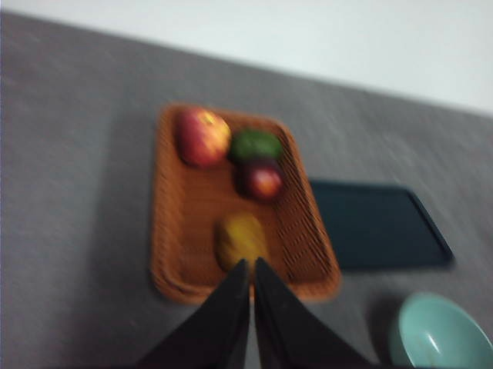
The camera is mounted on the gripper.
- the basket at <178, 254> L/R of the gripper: Left
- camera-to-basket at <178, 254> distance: 38.5 centimeters
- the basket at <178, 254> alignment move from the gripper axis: Left 8.2 centimeters, down 13.5 centimeters
